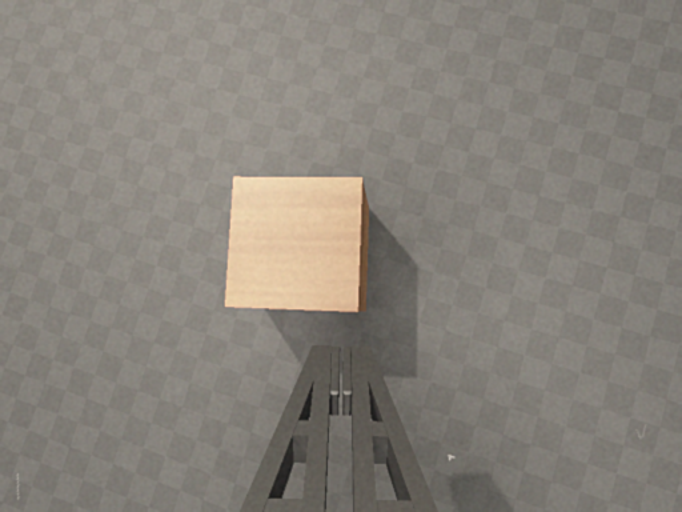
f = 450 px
side offset from the fingertips to the block seen at (299, 244) (centimeters; use signs: + is right) = -1.5
the spot at pixel (525, 262) horizontal side vs hand = right
jaw alignment to the spot at pixel (440, 475) (centimeters; positive means right and up) = (+3.9, -9.1)
planar fingertip move to the spot at pixel (75, 442) (centimeters; use signs: + is right and up) = (-11.8, -9.4)
